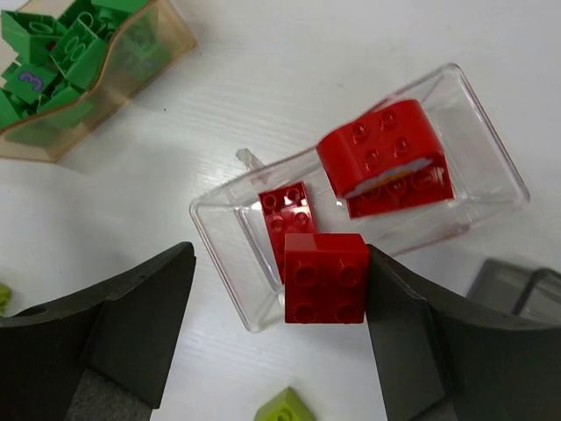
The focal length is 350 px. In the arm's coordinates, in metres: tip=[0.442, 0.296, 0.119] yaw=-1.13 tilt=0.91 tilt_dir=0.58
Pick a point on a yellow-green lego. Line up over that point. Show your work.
Yellow-green lego: pixel (285, 407)
Spot straight below the gripper: (304, 238)
Gap right in the image ~ -0.011 m
Gap up in the image ~ -0.113 m
Image right, in the arm's axes = (cos(yaw), sin(yaw)) = (cos(-1.13), sin(-1.13)) = (0.427, -0.904)
Image up, in the arm's axes = (-sin(yaw), cos(yaw)) = (0.904, 0.427)
Move = gap right * image right + gap up * image up = -0.011 * (0.427, -0.904) + (-0.113) * (0.904, 0.427) = (-0.107, -0.038) m
Goal = tip + move = (0.442, 0.296) + (-0.107, -0.038) = (0.335, 0.258) m
Length of the move = sqrt((-0.107)**2 + (-0.038)**2) = 0.114 m
Lined up already (within 0.02 m)? 0.114 >= 0.02, so no
